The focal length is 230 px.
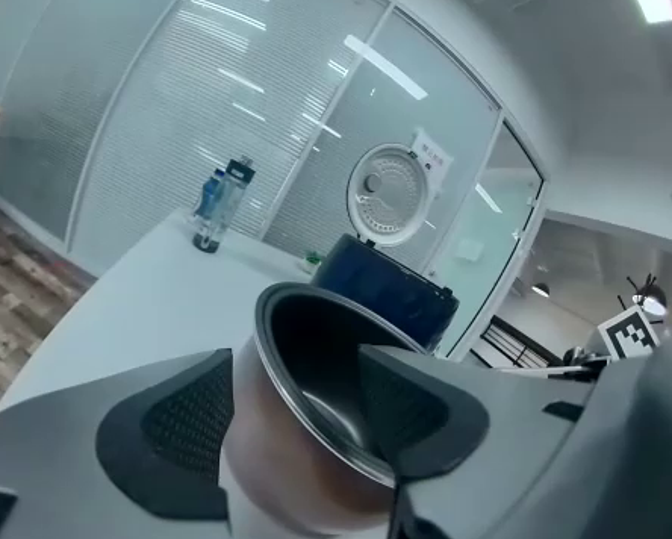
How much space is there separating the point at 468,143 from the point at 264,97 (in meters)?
1.36

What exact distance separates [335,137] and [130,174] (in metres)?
1.14

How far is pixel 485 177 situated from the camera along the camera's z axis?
158.4 centimetres

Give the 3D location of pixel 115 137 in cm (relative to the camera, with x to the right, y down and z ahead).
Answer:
(-113.5, -67.1, 73.1)

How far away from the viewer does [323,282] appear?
1.403 ft

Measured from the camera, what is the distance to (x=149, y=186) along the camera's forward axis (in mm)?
898

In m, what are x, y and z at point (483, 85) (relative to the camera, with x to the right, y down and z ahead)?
(1.125, -1.246, 1.231)

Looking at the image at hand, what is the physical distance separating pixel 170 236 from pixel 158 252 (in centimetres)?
10.2

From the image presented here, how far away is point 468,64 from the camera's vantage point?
1.14 metres

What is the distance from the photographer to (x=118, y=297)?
230 mm

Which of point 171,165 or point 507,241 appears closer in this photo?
point 171,165

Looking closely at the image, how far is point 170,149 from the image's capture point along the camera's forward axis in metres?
0.87

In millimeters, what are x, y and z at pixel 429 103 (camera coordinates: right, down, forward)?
(624, -1002, 1194)

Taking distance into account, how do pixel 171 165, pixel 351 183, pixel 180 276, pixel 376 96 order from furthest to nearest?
pixel 376 96
pixel 171 165
pixel 351 183
pixel 180 276

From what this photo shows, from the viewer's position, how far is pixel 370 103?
3.593 ft

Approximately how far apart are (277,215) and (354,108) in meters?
0.74

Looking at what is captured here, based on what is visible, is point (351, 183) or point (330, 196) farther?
point (330, 196)

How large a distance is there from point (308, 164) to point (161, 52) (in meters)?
1.03

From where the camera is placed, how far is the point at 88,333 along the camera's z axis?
16.1 centimetres

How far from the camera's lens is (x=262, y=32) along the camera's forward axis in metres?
0.77

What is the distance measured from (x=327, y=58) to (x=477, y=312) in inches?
92.33

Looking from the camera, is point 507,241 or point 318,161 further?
point 507,241

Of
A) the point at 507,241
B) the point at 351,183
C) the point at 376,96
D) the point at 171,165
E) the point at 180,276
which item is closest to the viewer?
the point at 180,276
